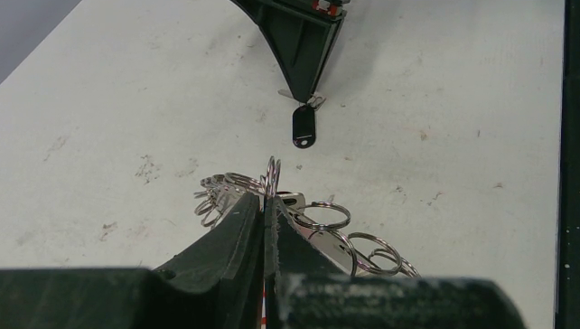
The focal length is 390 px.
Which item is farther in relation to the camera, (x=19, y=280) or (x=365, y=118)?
(x=365, y=118)

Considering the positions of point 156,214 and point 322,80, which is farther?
point 322,80

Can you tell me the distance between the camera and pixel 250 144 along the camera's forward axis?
14.80 inches

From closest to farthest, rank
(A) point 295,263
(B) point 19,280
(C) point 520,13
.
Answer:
(B) point 19,280
(A) point 295,263
(C) point 520,13

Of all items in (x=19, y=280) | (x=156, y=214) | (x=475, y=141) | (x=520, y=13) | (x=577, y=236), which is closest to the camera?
(x=19, y=280)

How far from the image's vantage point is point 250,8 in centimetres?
32.6

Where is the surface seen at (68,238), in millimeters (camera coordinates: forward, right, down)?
(365, -212, 70)

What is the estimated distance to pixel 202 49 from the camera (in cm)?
48.7

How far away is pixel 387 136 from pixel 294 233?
25.8 cm

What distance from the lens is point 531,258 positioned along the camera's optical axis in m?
0.261

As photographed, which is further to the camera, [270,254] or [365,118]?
[365,118]

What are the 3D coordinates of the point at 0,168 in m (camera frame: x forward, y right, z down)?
(0.453, -0.347, 0.005)

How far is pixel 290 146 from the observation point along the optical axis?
0.362 m

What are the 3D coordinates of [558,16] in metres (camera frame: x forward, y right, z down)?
(0.373, 0.255, -0.140)

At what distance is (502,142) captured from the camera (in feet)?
1.029

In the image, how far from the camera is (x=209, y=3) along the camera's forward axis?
54.6 cm

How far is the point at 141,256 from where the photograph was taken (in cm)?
33.4

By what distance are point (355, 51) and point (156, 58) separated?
0.848 ft

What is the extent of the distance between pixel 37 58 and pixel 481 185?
0.633 m

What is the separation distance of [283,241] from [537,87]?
33.1 cm

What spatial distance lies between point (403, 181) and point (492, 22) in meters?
0.205

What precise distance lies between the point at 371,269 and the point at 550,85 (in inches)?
8.71

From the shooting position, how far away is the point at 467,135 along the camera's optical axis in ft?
1.066
